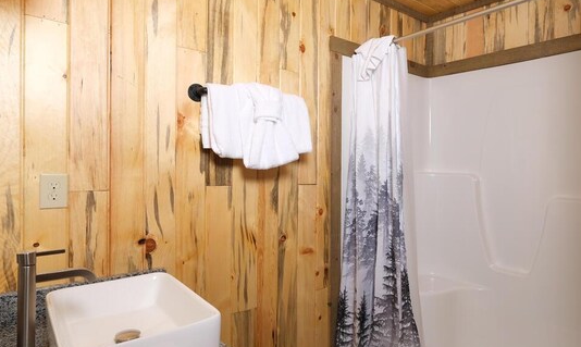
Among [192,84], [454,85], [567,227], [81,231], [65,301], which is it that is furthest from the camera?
[454,85]

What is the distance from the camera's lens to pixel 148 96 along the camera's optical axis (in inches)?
55.9

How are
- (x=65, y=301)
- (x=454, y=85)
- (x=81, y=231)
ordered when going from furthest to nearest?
(x=454, y=85)
(x=81, y=231)
(x=65, y=301)

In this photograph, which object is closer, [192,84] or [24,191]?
[24,191]

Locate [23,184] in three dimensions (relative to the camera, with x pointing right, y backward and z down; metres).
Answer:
(-0.84, -1.18, 0.04)

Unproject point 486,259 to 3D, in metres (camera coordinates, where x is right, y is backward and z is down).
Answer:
(1.15, -2.20, 0.51)

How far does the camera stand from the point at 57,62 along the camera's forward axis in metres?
1.24

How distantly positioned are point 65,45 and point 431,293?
6.77ft

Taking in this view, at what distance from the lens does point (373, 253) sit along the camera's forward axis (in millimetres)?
1877

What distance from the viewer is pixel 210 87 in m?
1.50

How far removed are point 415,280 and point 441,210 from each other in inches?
32.2

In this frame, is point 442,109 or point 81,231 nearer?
point 81,231

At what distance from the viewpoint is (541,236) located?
2000 mm

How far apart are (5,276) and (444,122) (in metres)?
2.43

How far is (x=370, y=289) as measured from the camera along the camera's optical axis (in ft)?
6.18

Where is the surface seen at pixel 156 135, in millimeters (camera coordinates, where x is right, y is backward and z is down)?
(-515, -1440, -145)

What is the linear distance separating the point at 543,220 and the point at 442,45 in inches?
50.1

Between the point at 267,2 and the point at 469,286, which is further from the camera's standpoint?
the point at 469,286

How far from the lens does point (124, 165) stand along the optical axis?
4.49ft

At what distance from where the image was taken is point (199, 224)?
155 cm

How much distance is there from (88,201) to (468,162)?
2.10 m

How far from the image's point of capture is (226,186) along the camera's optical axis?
163 cm

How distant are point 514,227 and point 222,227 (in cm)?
164
